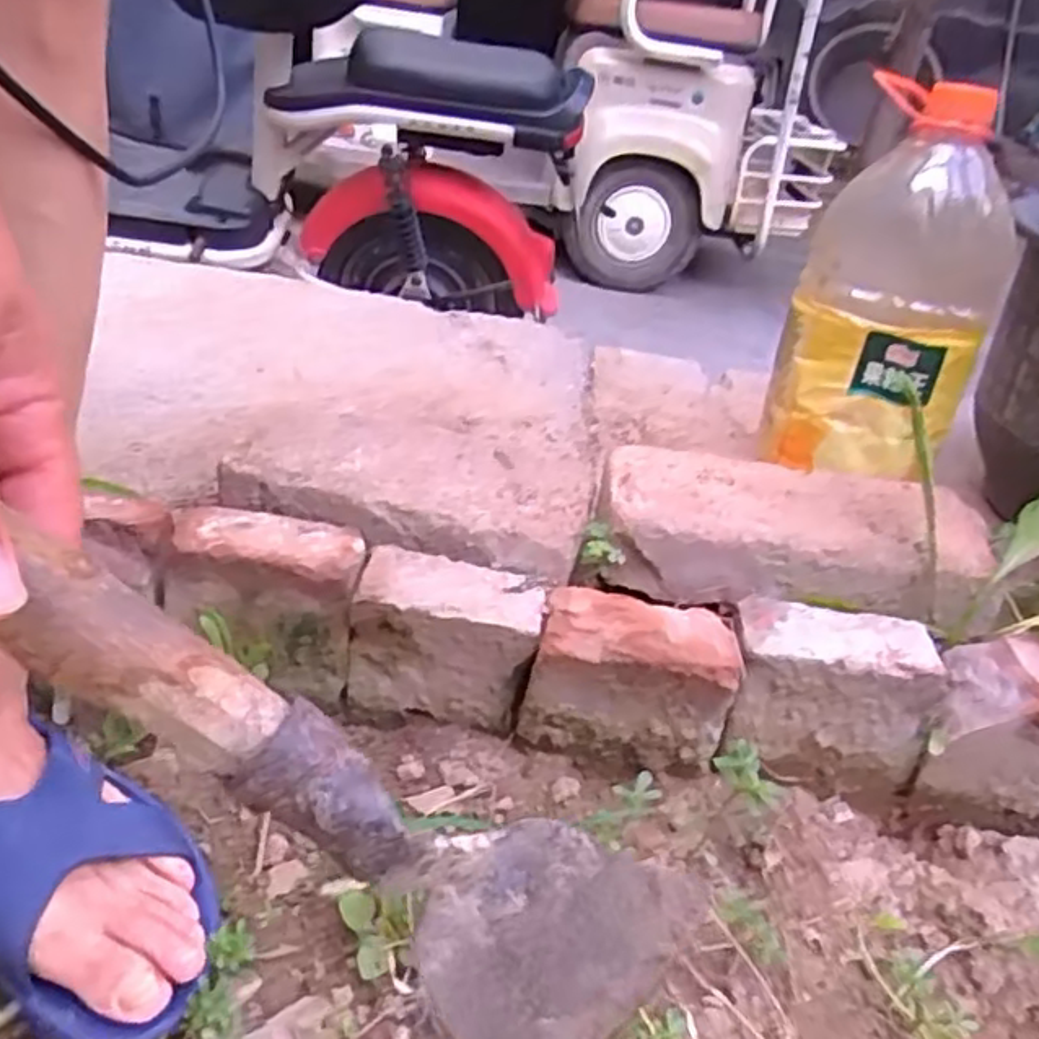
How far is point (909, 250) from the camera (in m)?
0.58
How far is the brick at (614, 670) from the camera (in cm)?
53.4
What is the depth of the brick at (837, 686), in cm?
53.7
